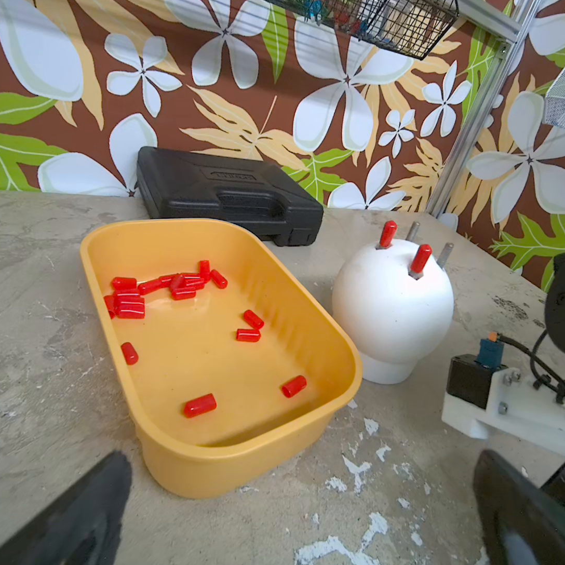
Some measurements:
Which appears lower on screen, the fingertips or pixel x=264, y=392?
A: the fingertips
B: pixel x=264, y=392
A
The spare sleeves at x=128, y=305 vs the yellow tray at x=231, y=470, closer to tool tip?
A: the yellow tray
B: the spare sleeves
A
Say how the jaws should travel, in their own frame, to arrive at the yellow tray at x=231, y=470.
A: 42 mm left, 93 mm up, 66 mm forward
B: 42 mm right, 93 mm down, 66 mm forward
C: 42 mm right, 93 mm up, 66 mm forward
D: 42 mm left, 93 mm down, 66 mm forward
D
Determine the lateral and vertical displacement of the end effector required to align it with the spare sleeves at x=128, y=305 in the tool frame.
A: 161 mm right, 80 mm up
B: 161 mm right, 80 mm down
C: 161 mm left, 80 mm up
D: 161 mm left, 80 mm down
D
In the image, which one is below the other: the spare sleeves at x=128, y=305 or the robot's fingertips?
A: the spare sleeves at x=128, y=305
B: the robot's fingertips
B
